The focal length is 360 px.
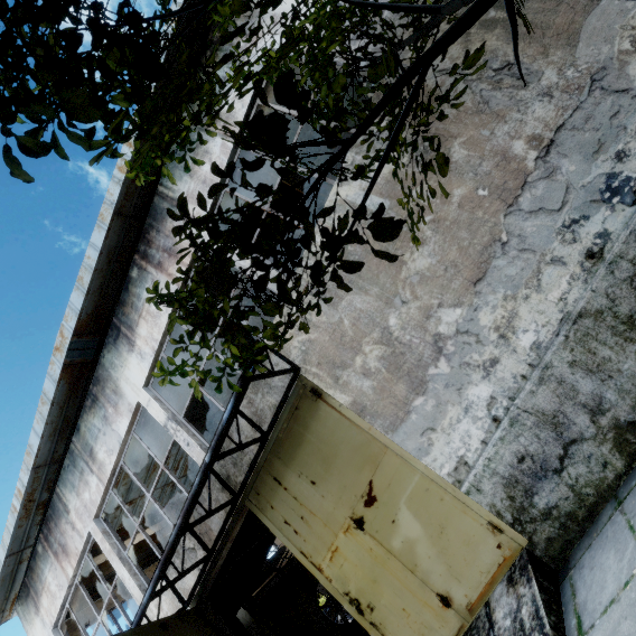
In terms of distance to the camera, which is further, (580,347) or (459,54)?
(459,54)

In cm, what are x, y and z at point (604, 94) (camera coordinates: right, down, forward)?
(351, -274, 425)

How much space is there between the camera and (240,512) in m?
7.06

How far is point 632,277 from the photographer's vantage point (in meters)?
4.12

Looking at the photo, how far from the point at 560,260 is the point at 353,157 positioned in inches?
138

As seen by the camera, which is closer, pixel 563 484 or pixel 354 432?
pixel 563 484

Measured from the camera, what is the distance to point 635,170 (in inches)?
162

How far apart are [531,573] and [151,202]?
387 inches

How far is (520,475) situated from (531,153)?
424cm

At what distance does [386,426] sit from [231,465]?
3.46 meters

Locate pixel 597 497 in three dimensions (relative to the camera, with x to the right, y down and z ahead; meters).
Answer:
(3.36, 2.16, 4.28)

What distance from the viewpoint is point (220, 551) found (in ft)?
24.0

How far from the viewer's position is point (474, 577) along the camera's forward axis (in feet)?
16.2

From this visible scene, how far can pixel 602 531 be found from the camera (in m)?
3.99

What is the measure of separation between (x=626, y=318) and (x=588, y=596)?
2981 millimetres

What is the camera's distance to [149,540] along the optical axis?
8723mm

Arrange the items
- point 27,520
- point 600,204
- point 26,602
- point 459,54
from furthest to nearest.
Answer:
point 26,602, point 27,520, point 459,54, point 600,204

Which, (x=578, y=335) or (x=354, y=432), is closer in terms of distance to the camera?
(x=578, y=335)

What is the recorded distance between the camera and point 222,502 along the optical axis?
24.1ft

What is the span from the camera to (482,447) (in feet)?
16.2

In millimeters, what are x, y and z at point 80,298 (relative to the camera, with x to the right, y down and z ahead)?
(-5718, -479, 8749)

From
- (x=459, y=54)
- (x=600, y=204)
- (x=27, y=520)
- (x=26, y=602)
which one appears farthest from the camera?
(x=26, y=602)

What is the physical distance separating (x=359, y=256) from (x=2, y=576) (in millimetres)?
13819
